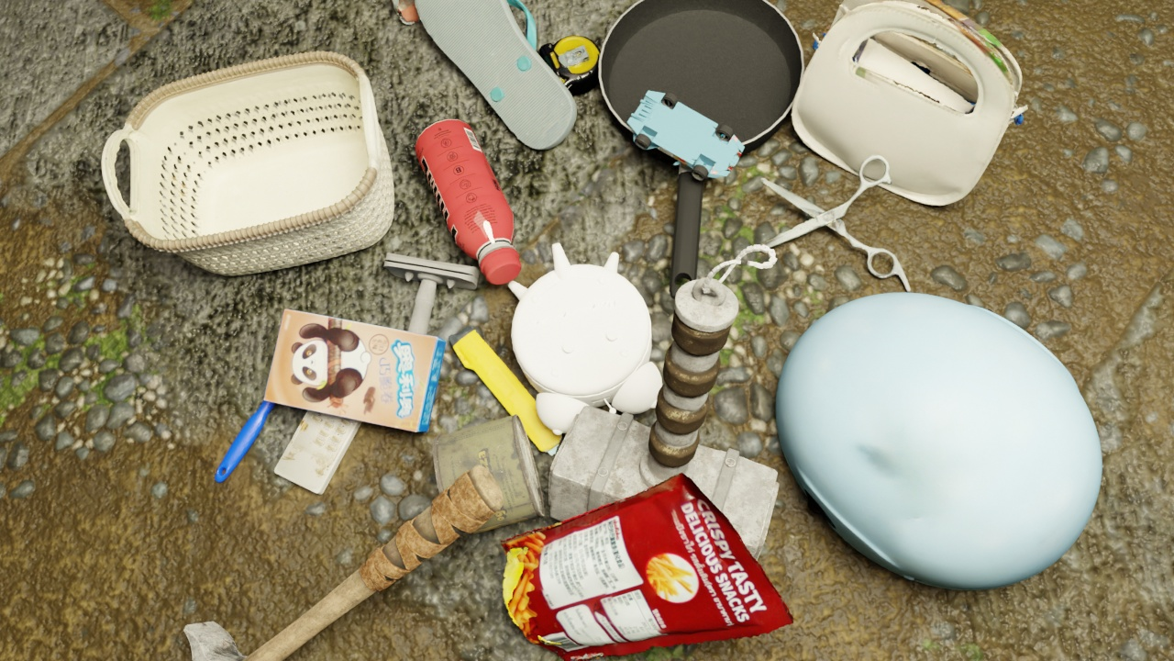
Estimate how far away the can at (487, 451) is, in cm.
71.8
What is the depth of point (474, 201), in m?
0.782
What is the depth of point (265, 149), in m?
0.737
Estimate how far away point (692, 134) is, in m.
0.781
